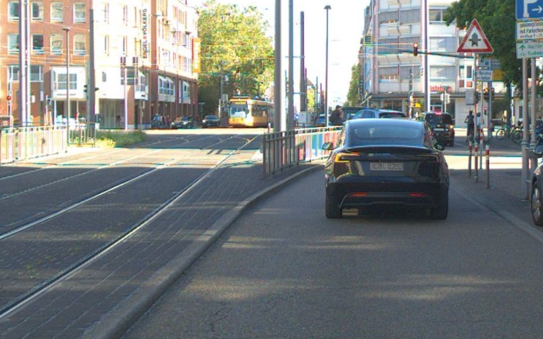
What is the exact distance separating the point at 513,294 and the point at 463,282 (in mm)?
696

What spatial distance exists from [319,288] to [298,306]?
0.94 metres

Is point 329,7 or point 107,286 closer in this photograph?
point 107,286

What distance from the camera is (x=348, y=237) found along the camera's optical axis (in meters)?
12.8

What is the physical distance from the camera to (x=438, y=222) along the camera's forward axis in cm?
1435

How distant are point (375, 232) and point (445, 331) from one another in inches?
240

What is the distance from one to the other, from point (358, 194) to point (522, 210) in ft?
10.6

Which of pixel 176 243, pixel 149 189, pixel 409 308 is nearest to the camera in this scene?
pixel 409 308

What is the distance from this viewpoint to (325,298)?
859 centimetres

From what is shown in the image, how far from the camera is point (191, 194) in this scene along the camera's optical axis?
1897 cm

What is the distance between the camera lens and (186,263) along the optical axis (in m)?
10.2

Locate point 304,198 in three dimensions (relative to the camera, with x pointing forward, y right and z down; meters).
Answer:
(18.89, 0.62, 0.52)

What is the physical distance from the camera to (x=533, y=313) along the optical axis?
790cm

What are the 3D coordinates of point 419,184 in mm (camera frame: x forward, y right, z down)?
(14056, 2068, 200)

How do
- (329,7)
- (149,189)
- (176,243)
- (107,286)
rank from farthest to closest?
1. (329,7)
2. (149,189)
3. (176,243)
4. (107,286)

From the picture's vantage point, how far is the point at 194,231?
1271 centimetres

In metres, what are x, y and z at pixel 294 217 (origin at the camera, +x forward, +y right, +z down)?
(15.24, 0.35, 0.69)

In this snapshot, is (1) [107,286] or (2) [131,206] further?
(2) [131,206]

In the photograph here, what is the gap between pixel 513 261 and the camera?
34.8 feet

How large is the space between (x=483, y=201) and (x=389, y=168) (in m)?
4.43

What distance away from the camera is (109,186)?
21439 millimetres

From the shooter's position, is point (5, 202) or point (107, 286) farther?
point (5, 202)

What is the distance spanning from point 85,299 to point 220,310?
107 cm
